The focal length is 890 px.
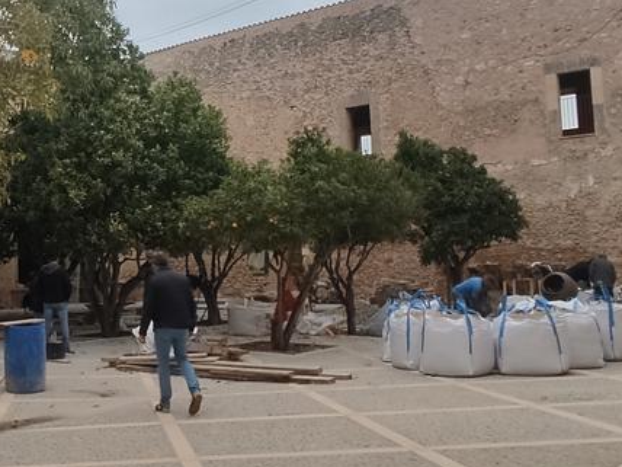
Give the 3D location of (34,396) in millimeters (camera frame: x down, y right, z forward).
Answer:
(1716, -2876, 9002)

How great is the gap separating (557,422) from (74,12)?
37.9ft

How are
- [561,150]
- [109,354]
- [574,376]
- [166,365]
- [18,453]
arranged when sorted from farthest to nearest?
[561,150]
[109,354]
[574,376]
[166,365]
[18,453]

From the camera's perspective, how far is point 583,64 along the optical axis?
22.4 meters

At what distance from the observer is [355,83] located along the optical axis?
25652 mm

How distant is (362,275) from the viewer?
2571 cm

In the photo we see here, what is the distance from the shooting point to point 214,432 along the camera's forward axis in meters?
7.21

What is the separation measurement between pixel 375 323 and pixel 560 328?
20.8ft

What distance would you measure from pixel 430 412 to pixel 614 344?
14.2ft

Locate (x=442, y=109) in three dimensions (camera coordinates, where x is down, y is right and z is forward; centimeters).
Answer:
(-318, 316, 2433)

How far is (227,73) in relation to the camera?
28.3m

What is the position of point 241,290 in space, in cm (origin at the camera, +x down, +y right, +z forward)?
(169, -214, 2694)

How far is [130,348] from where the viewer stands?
14116 millimetres

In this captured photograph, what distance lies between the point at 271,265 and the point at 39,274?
6064mm

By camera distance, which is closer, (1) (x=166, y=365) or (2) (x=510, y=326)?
(1) (x=166, y=365)

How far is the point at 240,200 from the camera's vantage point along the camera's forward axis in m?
13.8

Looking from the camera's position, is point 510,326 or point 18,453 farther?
point 510,326

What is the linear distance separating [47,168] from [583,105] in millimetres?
13598

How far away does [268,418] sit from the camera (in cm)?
800

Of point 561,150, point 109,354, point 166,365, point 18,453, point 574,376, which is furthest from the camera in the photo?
point 561,150

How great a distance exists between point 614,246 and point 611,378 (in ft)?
40.3

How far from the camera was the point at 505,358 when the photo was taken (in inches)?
420

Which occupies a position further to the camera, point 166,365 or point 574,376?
point 574,376
